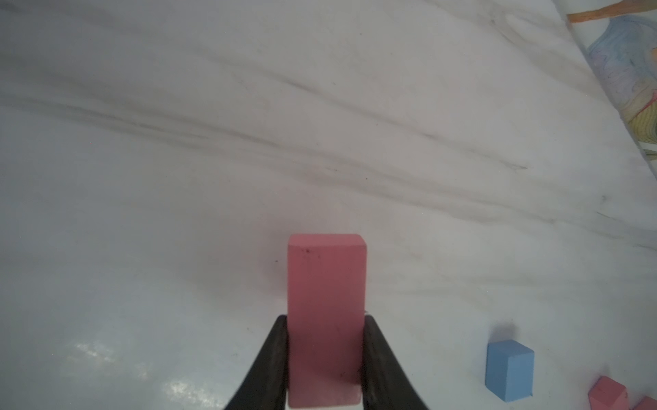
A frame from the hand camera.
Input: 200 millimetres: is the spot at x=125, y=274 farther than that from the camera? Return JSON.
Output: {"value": false}
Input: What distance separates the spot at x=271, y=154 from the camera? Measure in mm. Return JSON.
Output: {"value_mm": 117}
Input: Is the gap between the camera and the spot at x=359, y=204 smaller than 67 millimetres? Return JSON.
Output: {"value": false}
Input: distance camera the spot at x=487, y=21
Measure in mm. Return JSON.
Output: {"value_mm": 165}
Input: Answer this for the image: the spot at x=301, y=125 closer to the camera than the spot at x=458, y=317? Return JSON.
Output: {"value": true}
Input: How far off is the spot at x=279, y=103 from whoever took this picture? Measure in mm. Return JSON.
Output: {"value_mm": 118}
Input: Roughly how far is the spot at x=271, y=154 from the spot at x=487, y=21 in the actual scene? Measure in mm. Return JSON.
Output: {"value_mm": 181}
